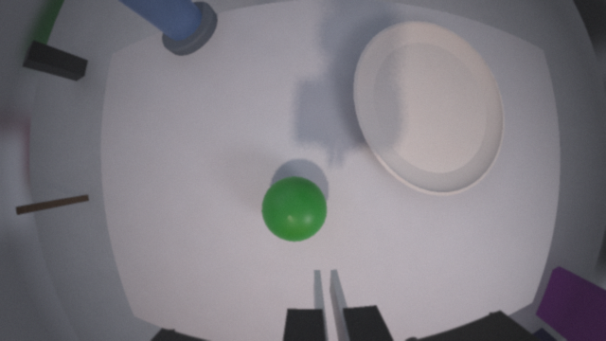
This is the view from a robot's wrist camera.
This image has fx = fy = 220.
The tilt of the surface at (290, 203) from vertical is 68°.
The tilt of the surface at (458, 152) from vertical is 90°.
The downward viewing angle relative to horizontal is 85°.
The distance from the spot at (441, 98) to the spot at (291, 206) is 22 cm.
